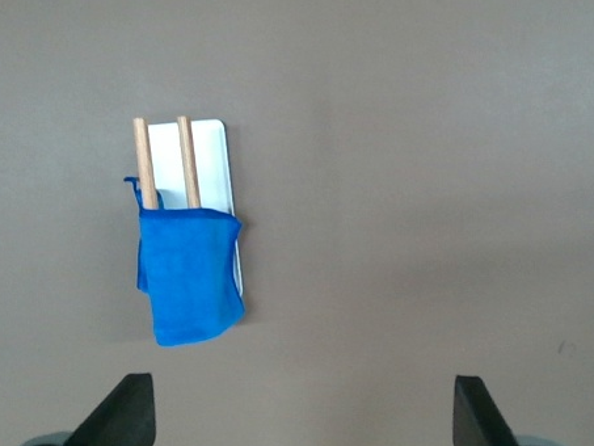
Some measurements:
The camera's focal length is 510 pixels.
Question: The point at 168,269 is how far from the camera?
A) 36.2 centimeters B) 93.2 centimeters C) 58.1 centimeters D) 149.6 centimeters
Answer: C

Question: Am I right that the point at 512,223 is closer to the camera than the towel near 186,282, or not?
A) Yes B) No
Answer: B

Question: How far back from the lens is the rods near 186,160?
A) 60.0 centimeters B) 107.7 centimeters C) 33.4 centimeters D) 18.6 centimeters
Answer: A

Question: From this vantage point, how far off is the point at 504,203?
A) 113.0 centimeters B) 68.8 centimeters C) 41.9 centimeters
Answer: B

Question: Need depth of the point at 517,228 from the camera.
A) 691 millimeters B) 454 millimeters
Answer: A

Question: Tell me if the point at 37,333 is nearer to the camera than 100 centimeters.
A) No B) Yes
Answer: B

